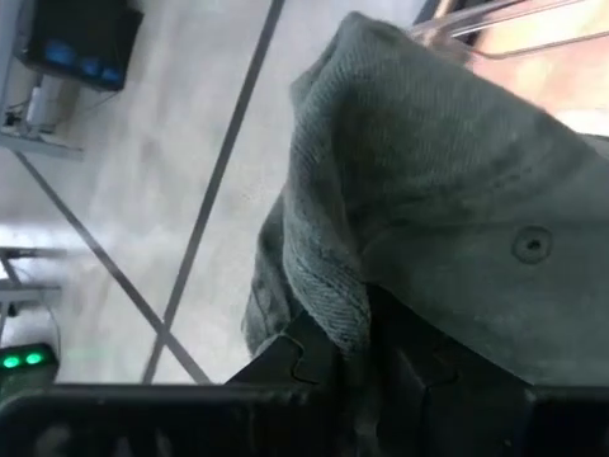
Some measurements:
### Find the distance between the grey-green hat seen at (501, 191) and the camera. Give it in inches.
4.6in

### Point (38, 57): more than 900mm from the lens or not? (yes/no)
Yes

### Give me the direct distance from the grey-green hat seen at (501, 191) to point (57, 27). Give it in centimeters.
263.3cm

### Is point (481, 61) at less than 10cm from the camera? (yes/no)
No

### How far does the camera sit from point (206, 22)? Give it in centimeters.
193.4cm

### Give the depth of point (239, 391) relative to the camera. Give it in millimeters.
35mm

